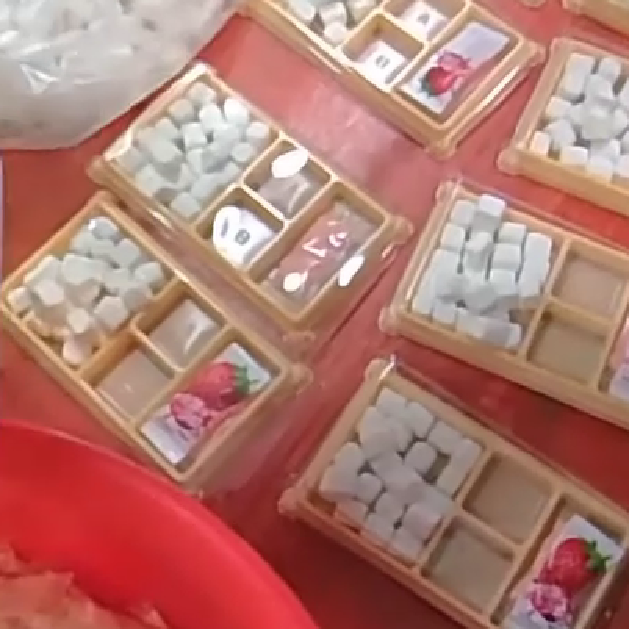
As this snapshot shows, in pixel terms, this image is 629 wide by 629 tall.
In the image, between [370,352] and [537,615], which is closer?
[537,615]

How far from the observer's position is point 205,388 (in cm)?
43.6

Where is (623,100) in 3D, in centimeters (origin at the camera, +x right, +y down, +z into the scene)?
(14.8, -10.2, 46.8)

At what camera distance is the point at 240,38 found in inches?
19.62

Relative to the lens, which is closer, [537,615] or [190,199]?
[537,615]

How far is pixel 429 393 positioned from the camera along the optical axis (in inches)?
17.01

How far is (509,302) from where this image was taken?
16.97 inches

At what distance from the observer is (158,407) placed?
0.43 m

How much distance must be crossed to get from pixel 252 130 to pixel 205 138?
2.3 cm

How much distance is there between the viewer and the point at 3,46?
1.539 ft

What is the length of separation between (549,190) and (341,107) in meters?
0.11

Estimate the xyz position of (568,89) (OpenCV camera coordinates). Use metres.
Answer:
(0.122, -0.108, 0.470)

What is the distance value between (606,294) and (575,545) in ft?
0.39

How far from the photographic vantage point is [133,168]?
47.0 centimetres

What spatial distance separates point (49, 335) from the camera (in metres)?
0.45

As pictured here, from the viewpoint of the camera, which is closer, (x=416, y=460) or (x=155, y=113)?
(x=416, y=460)

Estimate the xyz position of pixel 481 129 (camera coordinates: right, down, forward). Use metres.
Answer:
(0.081, -0.090, 0.477)

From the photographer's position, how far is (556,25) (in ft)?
1.58

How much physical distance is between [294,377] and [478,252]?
99mm

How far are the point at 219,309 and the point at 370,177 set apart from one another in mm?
97
